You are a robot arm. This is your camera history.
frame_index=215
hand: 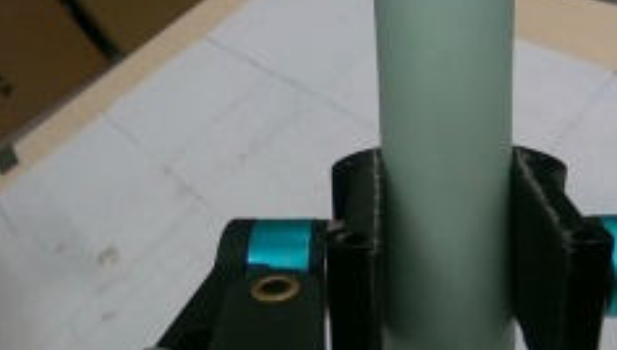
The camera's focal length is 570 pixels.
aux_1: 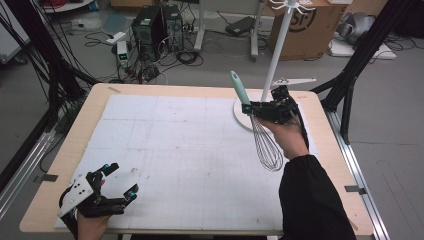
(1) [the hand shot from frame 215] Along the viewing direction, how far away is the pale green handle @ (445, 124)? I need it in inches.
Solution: 3.4 in.
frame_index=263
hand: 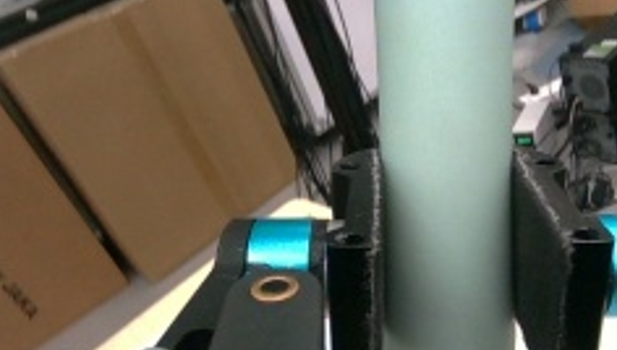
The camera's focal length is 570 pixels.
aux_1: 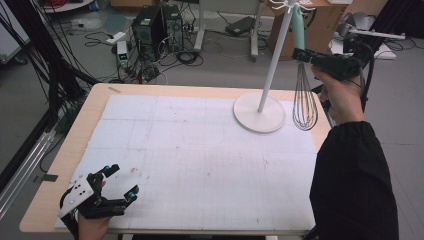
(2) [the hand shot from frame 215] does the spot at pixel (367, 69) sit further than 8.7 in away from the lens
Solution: Yep.
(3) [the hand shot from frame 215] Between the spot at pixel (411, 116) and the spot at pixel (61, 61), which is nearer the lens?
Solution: The spot at pixel (411, 116).
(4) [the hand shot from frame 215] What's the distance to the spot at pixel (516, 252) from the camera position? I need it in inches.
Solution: 3.6 in.
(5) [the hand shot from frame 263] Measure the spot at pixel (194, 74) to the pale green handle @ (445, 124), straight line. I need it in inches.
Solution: 83.1 in.
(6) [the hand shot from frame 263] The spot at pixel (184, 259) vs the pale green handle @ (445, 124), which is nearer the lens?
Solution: The pale green handle @ (445, 124).
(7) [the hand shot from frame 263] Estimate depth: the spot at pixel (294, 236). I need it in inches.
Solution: 3.3 in.
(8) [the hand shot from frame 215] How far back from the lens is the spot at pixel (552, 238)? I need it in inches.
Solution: 2.9 in.
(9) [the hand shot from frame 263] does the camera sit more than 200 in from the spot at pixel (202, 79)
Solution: Nope.
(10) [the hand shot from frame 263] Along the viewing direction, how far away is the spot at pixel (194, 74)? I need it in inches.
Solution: 83.7 in.
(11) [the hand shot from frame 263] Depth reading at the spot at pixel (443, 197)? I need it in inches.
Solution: 3.6 in.
